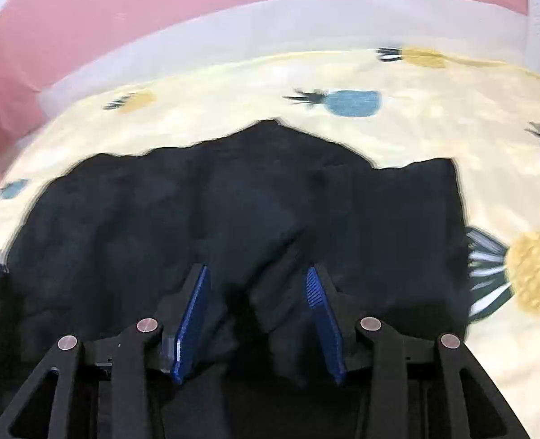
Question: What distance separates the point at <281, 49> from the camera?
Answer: 58.7 cm.

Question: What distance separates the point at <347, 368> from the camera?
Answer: 6.1 cm.

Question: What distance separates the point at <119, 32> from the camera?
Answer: 57.3 cm.

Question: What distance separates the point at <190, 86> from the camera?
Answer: 59.9 cm.

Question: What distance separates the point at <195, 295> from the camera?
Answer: 8.4 cm.

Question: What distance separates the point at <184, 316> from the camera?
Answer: 7.4 cm.

